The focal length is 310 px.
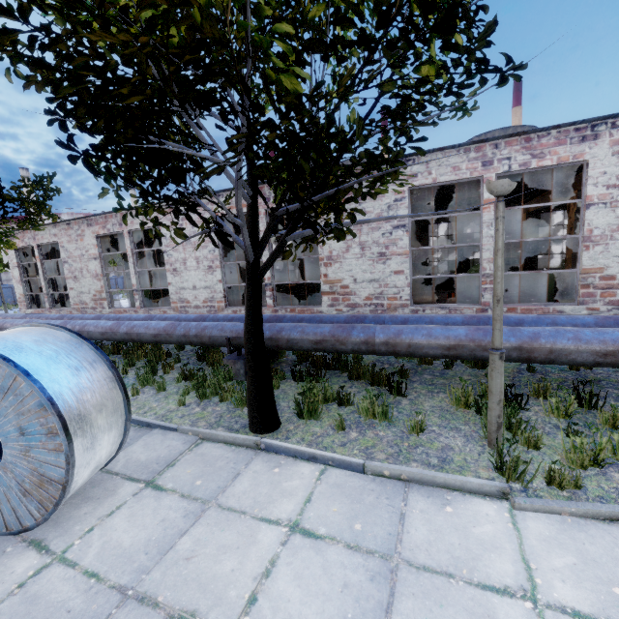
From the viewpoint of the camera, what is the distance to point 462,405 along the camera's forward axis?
16.7ft

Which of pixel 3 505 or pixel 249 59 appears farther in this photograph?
pixel 3 505

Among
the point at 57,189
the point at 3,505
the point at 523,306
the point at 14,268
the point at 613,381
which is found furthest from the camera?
the point at 14,268

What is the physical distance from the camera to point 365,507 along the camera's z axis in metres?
3.26

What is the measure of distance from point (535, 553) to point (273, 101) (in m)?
4.35

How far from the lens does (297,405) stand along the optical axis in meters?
5.11

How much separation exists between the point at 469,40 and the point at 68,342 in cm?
624

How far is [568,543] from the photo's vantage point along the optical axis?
271 centimetres

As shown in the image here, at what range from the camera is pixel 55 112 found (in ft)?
11.1

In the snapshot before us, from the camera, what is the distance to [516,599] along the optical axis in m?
2.31

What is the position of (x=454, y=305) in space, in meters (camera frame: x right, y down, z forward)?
(3.84, -0.12, 8.23)

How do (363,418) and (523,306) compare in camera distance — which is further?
(523,306)

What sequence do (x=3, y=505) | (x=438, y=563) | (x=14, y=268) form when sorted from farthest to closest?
(x=14, y=268)
(x=3, y=505)
(x=438, y=563)

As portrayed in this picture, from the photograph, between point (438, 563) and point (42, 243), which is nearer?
point (438, 563)

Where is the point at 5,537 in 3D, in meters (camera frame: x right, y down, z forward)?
(-3.16, 2.36, 3.21)

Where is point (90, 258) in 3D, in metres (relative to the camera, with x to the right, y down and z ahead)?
(-9.46, -2.19, 13.36)

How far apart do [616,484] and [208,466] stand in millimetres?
4703

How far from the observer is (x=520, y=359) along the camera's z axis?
15.9ft

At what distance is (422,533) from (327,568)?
948 mm

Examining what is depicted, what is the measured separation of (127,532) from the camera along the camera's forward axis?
3160 mm

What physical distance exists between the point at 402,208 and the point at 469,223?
2254 centimetres

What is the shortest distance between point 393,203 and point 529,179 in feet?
16.9

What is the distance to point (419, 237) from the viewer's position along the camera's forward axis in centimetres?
1950
